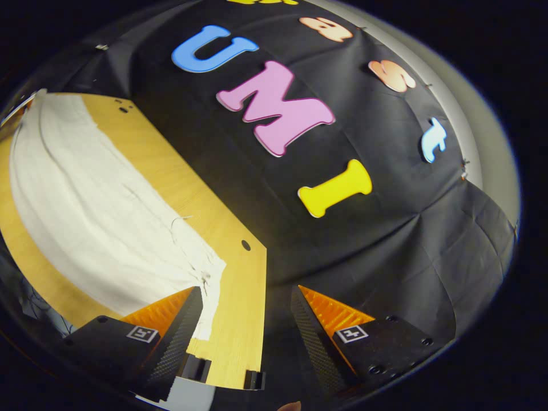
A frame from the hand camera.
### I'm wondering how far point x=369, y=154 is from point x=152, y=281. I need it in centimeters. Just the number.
86.4

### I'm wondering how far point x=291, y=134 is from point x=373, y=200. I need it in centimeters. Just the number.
50.1

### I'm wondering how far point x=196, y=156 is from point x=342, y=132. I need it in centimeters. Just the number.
64.2

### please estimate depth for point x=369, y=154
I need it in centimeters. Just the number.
68.1

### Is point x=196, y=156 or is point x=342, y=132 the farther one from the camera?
point x=196, y=156

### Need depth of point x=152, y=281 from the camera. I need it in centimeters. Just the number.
25.3

